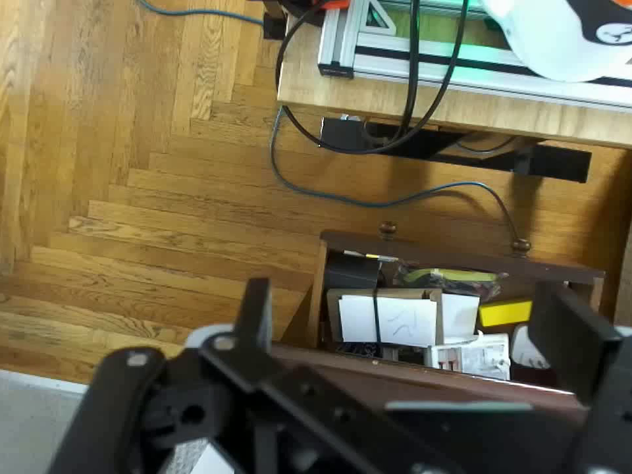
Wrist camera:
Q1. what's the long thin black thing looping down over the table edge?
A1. It's a black cable.

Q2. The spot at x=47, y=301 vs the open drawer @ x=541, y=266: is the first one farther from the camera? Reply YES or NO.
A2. YES

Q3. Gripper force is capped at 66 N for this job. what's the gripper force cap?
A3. 66 N

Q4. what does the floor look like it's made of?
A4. Wood, in narrow planks

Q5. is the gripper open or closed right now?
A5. Open

